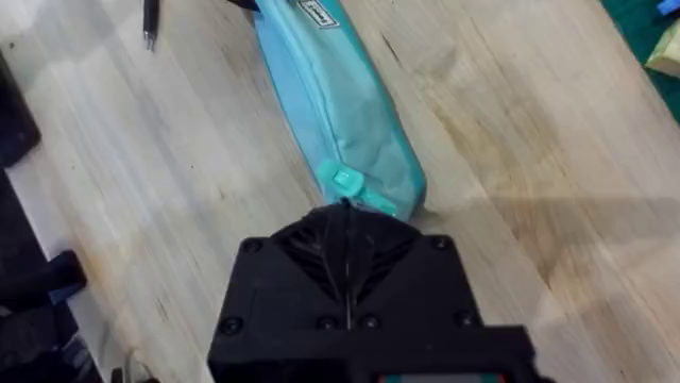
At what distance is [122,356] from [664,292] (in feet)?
1.661

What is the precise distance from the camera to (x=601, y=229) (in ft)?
0.961

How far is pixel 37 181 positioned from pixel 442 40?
1.548 feet

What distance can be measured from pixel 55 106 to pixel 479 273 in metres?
0.485

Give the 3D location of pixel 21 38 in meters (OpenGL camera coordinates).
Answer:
(-0.378, 0.172, -0.455)

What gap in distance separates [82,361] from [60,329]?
16.5 centimetres

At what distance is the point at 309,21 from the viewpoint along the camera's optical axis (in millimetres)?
288

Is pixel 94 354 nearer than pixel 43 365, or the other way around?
pixel 94 354

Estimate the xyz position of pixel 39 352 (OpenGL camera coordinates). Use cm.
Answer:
(-123.6, -67.7, -157.4)

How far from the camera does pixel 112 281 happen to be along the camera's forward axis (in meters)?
0.425

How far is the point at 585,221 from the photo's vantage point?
0.971 ft

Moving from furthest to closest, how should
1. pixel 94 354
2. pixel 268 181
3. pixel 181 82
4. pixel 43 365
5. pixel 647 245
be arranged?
pixel 43 365 > pixel 94 354 > pixel 181 82 > pixel 268 181 > pixel 647 245

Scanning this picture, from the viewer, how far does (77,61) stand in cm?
43.3

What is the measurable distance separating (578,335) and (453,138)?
180 millimetres

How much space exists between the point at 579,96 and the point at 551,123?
0.091 feet

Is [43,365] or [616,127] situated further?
[43,365]

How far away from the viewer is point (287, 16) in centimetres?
26.3

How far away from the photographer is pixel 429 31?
1.070ft

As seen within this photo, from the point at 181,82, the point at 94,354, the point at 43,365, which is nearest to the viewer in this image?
the point at 181,82

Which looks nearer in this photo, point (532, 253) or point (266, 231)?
point (532, 253)

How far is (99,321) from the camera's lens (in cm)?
43.0

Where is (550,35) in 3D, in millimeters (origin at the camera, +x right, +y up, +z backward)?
(160, 117, -301)

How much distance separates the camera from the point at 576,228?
0.977ft
